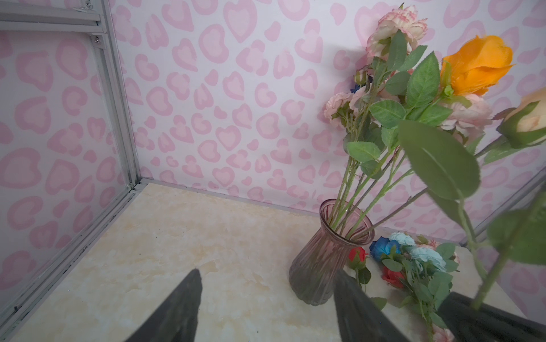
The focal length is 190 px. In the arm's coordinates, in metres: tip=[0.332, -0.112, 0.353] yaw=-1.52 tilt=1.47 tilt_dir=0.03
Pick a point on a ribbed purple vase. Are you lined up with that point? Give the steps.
Ribbed purple vase: pixel (323, 255)
Where the gripper would land if lowered vertically: below the picture
Gap right in the picture ≈ 0.157 m
Gap up in the picture ≈ 0.168 m
Picture right, in the arm's axes = (cos(yaw), sin(yaw)) = (cos(-1.52), sin(-1.52)) = (0.051, -0.999)
Picture up, in the arm's axes = (-sin(yaw), cos(yaw)) = (0.999, 0.051)
Move = gap right · picture right + gap up · picture up = 0.157 · (0.051, -0.999) + 0.168 · (0.999, 0.051) = (0.176, -0.148) m
New position = tip + move = (0.332, -0.112) + (0.176, -0.148) = (0.508, -0.260) m
Length of the move = √(0.176² + (-0.148)²) = 0.230 m
Lined up (within 0.02 m)? 0.230 ≥ 0.02, so no
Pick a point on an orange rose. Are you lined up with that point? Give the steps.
Orange rose: pixel (480, 63)
Where the gripper would land if lowered vertically: below the picture
Gap right in the picture ≈ 0.229 m
Gap up in the picture ≈ 0.194 m
Picture right, in the arm's axes = (cos(yaw), sin(yaw)) = (cos(-1.52), sin(-1.52)) = (0.051, -0.999)
Picture up, in the arm's axes = (-sin(yaw), cos(yaw)) = (0.999, 0.051)
Move = gap right · picture right + gap up · picture up = 0.229 · (0.051, -0.999) + 0.194 · (0.999, 0.051) = (0.205, -0.219) m
New position = tip + move = (0.332, -0.112) + (0.205, -0.219) = (0.537, -0.331) m
Length of the move = √(0.205² + (-0.219)²) = 0.300 m
Lined up (within 0.02 m)? 0.300 ≥ 0.02, so no
